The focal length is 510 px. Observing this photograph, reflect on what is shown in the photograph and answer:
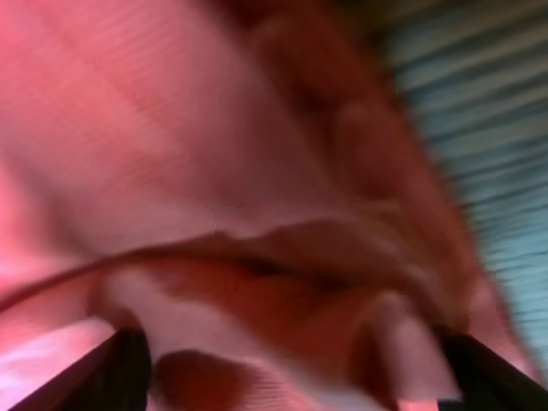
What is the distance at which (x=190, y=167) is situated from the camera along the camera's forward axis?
79 mm

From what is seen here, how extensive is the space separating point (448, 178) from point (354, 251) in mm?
20

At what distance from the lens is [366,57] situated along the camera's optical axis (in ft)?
0.211

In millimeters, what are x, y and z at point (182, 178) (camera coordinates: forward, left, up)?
(80, 14, 4)

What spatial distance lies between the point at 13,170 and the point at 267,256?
0.044 metres

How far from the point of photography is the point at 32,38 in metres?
0.067

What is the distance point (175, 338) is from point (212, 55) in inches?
2.17

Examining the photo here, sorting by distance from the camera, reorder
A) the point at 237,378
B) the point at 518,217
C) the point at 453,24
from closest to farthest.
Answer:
1. the point at 453,24
2. the point at 518,217
3. the point at 237,378

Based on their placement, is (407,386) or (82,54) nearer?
(82,54)

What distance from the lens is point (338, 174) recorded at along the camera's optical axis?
7.6cm

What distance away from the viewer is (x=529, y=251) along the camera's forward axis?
8.7 centimetres

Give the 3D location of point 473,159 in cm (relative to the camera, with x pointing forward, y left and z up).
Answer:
(7.4, -3.0, 0.7)

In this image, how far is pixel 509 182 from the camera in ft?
0.250

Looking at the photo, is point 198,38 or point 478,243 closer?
point 198,38

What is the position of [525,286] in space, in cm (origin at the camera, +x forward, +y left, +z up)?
(9.4, -4.7, -1.5)

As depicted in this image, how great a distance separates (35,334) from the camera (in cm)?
10.2

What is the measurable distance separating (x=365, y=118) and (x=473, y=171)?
0.064 feet

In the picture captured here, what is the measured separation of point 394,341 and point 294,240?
27 mm

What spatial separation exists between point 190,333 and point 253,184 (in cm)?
3.3

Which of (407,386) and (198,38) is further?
(407,386)

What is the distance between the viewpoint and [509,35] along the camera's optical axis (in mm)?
59

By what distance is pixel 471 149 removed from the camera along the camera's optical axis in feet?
0.238

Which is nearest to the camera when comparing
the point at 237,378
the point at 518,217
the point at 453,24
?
the point at 453,24
